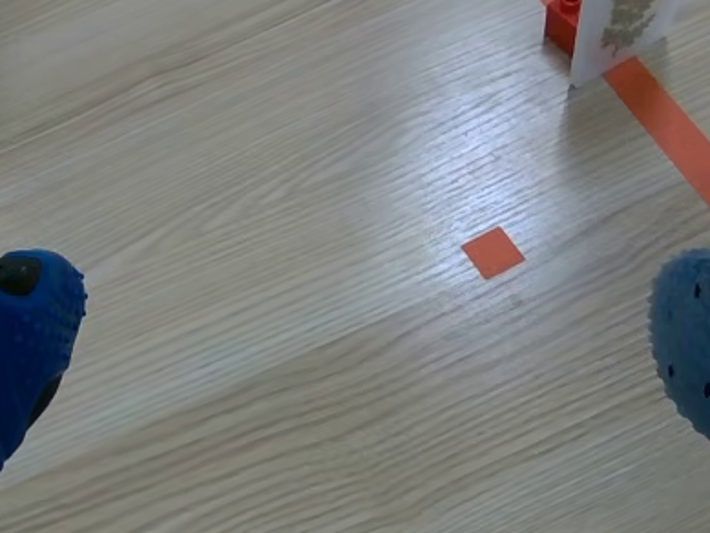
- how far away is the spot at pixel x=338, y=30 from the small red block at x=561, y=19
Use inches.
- About 4.4 in, straight-line.
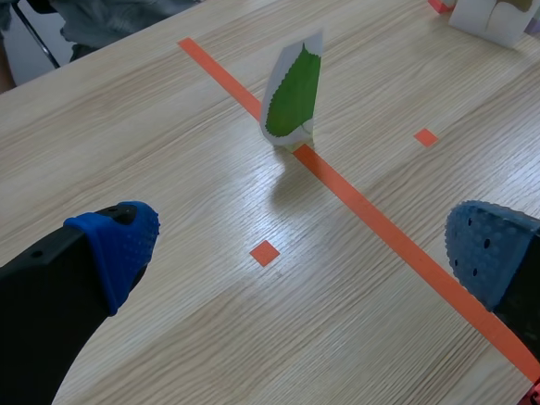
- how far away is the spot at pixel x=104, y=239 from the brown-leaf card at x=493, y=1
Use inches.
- About 19.9 in, straight-line.
